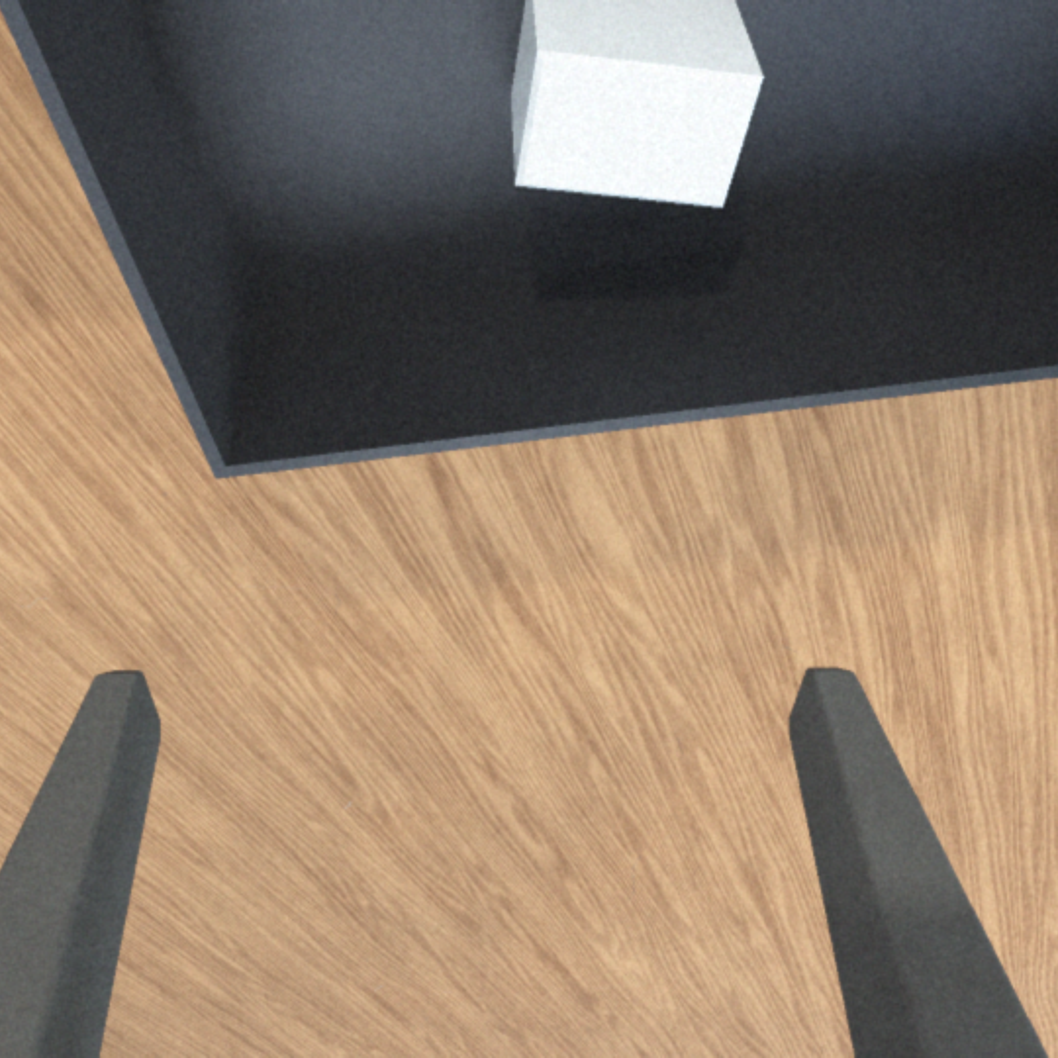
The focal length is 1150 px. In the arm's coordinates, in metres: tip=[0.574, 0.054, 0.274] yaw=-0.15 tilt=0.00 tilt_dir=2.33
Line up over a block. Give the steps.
Block: at (633, 96)
Going straight down, the gripper lands at: (472, 9)
Offset right in the picture ≈ 0.031 m
Offset up in the picture ≈ 0.001 m
Picture right, in the arm's axes = (cos(yaw), sin(yaw)) = (cos(-0.15), sin(-0.15)) = (0.989, -0.149)
Picture up, in the arm's axes = (-sin(yaw), cos(yaw)) = (0.149, 0.989)
Move = offset right × picture right + offset up × picture up = 0.031 × (0.989, -0.149) + 0.001 × (0.149, 0.989) = (0.031, -0.004) m
Goal = tip + move = (0.574, 0.054) + (0.031, -0.004) = (0.605, 0.050) m
Distance to move = √(0.031² + (-0.004)²) = 0.031 m
Lined up before moving (within 0.02 m)? 0.031 ≥ 0.02, so no
